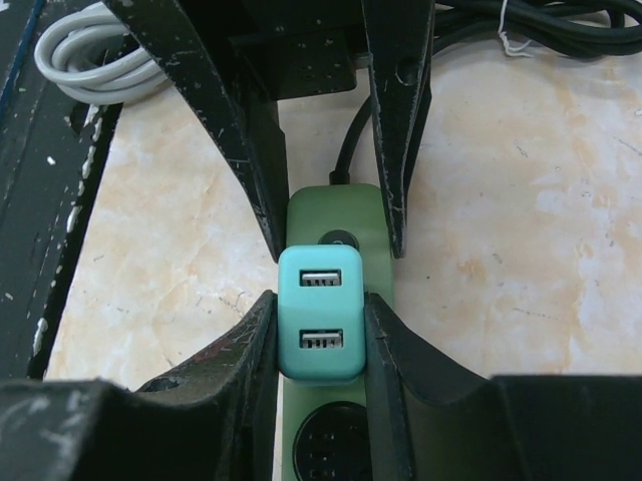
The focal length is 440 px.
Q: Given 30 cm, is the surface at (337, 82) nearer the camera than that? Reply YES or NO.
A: YES.
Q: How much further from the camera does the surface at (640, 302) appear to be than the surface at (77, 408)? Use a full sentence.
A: The distance from the camera to the surface at (640, 302) exceeds that to the surface at (77, 408) by 16.9 cm.
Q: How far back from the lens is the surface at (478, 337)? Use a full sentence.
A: The surface at (478, 337) is at a depth of 20.7 cm.
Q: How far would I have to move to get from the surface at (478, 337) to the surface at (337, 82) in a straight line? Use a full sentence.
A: Going straight from the surface at (478, 337) to the surface at (337, 82) covers 13.7 cm.
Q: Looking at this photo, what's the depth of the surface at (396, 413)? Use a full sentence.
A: The surface at (396, 413) appears at a camera distance of 7.2 cm.
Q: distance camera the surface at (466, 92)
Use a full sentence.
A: The estimated depth of the surface at (466, 92) from the camera is 24.0 cm.
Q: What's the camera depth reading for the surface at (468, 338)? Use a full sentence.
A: The camera depth at the surface at (468, 338) is 20.7 cm.
